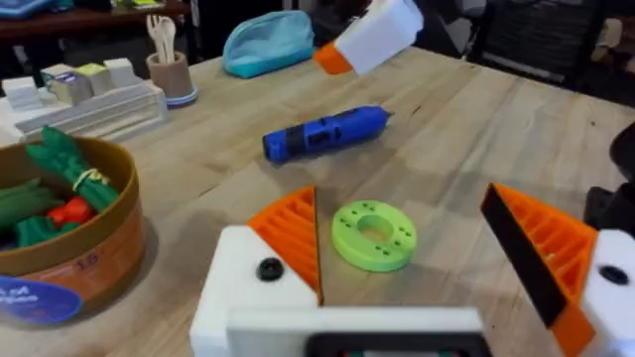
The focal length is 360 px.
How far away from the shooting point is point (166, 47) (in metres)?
0.56

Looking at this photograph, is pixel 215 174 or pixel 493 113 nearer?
pixel 215 174

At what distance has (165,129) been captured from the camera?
20.71 inches

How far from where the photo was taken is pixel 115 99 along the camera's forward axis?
492 mm

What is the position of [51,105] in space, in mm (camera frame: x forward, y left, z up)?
(451, 330, 96)

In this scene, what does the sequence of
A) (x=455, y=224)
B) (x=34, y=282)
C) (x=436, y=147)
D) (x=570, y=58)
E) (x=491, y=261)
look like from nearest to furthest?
(x=34, y=282), (x=491, y=261), (x=455, y=224), (x=436, y=147), (x=570, y=58)

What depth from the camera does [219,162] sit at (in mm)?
474

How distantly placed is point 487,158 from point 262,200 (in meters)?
0.34

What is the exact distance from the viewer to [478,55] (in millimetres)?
1627

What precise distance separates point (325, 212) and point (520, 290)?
210mm

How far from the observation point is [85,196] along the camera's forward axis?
29.3cm

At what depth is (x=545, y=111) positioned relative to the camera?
68.6cm

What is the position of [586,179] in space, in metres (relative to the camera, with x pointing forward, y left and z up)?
(0.513, -0.387, 0.003)

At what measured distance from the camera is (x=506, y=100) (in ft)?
2.34

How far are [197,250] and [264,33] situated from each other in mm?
486

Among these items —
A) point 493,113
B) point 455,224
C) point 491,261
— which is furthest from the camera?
point 493,113

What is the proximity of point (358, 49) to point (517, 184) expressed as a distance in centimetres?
33.4

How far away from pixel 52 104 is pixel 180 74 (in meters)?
0.18

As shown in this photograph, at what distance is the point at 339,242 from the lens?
362mm

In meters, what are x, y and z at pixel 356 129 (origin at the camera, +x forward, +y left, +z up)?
(0.510, -0.059, 0.074)

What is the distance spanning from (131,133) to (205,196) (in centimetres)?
17.1

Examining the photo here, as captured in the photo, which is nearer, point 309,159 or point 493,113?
point 309,159

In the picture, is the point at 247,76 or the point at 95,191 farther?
the point at 247,76
